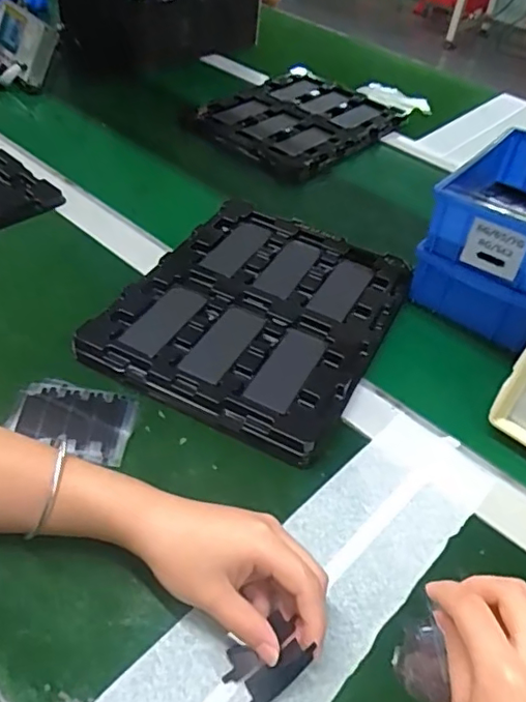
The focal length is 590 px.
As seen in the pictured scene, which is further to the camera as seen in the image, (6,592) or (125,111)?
(125,111)

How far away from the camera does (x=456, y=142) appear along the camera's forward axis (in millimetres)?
916

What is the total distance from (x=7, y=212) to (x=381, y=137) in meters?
0.54

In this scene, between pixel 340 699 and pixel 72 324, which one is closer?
pixel 340 699

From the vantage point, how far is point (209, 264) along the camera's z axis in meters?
0.57

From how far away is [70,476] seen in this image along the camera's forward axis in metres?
0.35

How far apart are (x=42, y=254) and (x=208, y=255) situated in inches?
6.62

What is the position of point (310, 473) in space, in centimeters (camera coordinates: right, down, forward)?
(3.5, 9.0, 43.4)

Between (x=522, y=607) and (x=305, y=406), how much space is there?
0.665 ft

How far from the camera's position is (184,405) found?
457mm

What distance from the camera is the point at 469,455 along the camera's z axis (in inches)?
18.51

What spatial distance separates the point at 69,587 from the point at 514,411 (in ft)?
1.12

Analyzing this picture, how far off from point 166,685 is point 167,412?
0.20 meters

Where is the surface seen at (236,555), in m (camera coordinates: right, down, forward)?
(-0.015, 0.113, 0.326)

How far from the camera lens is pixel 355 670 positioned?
343 millimetres

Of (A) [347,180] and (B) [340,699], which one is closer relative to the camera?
(B) [340,699]

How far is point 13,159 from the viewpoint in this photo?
2.291 ft

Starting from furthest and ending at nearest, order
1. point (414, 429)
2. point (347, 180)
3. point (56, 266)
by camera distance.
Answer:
point (347, 180)
point (56, 266)
point (414, 429)

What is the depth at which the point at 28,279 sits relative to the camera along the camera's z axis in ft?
1.84

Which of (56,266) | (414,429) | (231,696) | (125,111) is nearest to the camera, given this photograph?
(231,696)

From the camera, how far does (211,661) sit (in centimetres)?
33.7

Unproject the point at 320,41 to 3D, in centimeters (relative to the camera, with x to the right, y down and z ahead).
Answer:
(11.5, -62.0, 118.5)

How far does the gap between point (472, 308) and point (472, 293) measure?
16mm
